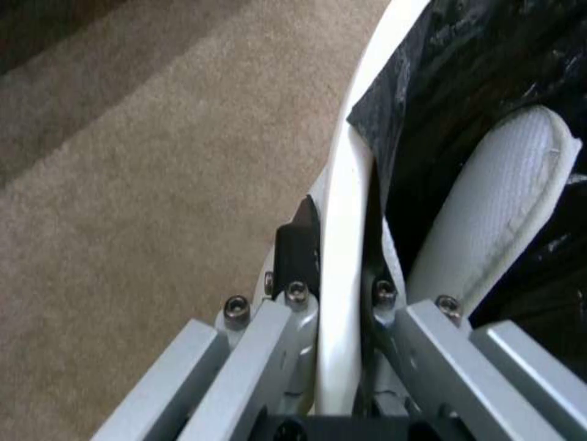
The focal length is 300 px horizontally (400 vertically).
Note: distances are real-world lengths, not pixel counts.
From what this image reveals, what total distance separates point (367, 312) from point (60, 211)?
1.388 feet

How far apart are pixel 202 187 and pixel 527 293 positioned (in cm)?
36.9

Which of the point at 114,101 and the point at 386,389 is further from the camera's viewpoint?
the point at 114,101

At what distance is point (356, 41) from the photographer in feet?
1.93

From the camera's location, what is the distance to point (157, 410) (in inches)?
2.42

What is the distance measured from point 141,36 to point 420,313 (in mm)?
552

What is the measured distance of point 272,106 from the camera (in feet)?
1.62

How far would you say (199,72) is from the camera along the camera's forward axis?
0.49 meters

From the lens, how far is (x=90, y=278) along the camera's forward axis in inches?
13.97

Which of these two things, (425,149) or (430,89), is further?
(425,149)

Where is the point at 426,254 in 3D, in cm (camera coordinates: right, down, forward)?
(8.8, 1.6, 19.4)

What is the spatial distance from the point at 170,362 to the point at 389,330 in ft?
0.19

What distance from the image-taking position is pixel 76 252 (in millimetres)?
361

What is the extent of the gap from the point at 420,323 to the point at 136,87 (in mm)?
493

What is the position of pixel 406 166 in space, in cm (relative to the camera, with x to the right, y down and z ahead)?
(7.1, -2.5, 18.4)

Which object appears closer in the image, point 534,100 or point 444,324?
point 444,324

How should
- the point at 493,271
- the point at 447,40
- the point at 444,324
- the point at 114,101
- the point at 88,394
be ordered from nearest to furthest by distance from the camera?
the point at 444,324
the point at 447,40
the point at 493,271
the point at 88,394
the point at 114,101

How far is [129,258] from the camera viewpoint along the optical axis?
0.37 m

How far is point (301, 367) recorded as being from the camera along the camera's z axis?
8.9 centimetres

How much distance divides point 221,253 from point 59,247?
7.58 inches

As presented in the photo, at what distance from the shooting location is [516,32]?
0.15 metres

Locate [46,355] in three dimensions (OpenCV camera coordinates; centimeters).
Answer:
(-26.6, 10.9, 32.2)

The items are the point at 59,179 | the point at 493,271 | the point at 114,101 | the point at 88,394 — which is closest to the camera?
the point at 493,271
